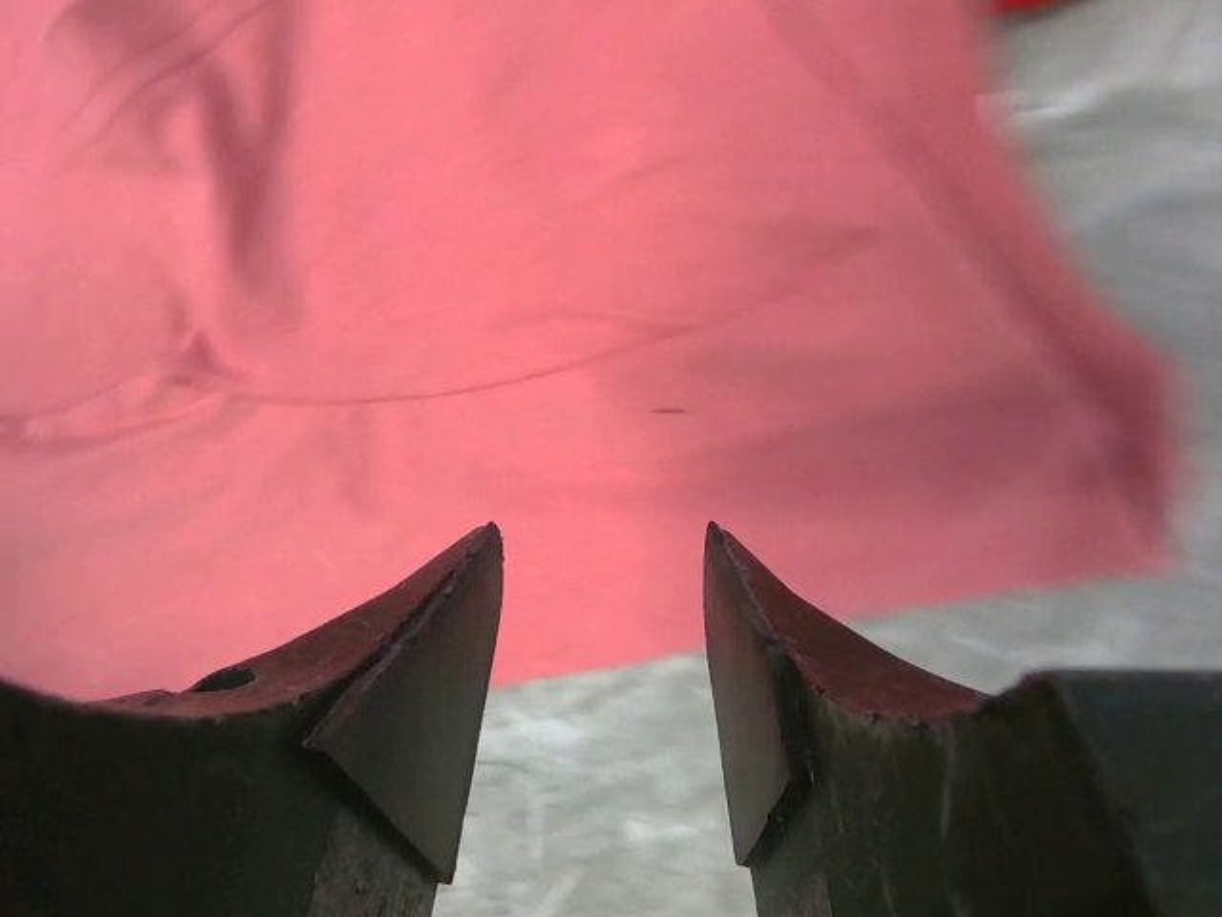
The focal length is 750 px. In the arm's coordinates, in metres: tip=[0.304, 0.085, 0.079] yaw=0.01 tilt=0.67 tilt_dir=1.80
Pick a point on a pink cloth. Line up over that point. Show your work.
Pink cloth: pixel (371, 281)
Where the gripper would land: (653, 465)
Offset right in the image ≈ -0.082 m
Offset up in the image ≈ 0.052 m
Image right, in the arm's axes = (cos(yaw), sin(yaw)) = (cos(0.01), sin(0.01)) = (1.000, 0.010)
Image up, in the arm's axes = (-sin(yaw), cos(yaw)) = (-0.010, 1.000)
Move = offset right × image right + offset up × image up = -0.082 × (1.000, 0.010) + 0.052 × (-0.010, 1.000) = (-0.083, 0.051) m
Goal = tip + move = (0.304, 0.085) + (-0.083, 0.051) = (0.221, 0.136) m
Distance to move = √((-0.083)² + 0.051²) = 0.097 m
Lined up before the move (within 0.02 m)? 0.097 ≥ 0.02, so no
